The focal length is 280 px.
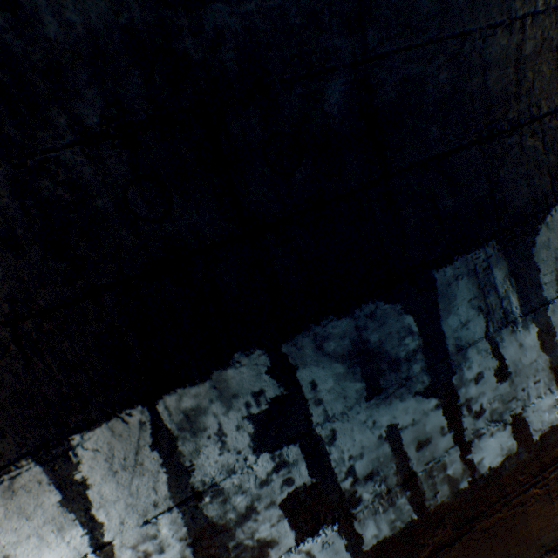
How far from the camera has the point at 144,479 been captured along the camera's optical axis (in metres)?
0.80

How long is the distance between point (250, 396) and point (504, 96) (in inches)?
51.8

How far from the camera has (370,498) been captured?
958mm

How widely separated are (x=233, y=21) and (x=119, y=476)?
3.96ft

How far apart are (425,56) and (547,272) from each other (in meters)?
0.91

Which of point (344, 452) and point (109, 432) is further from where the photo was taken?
point (344, 452)

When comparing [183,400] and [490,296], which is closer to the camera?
[183,400]

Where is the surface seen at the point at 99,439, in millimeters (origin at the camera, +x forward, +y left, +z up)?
(770, 494, -444)

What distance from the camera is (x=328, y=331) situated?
2.95 ft

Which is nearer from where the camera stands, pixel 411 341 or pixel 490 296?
pixel 411 341

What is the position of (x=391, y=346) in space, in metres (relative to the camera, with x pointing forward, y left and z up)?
(0.95, -0.38, -0.23)

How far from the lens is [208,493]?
0.84 metres

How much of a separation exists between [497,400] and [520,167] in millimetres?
872

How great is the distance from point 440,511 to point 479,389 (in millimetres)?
466

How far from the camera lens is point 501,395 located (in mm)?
1060

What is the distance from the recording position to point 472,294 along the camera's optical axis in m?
1.01

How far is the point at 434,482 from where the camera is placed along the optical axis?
3.32 ft

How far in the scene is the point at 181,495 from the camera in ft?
2.70

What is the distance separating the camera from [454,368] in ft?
3.31

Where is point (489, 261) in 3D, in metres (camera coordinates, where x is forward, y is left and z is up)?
(1.02, -0.77, 0.06)

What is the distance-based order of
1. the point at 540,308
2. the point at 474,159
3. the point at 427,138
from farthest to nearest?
the point at 540,308 > the point at 474,159 > the point at 427,138

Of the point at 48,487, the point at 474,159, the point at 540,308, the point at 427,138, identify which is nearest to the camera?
the point at 48,487

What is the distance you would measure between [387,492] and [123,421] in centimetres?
90
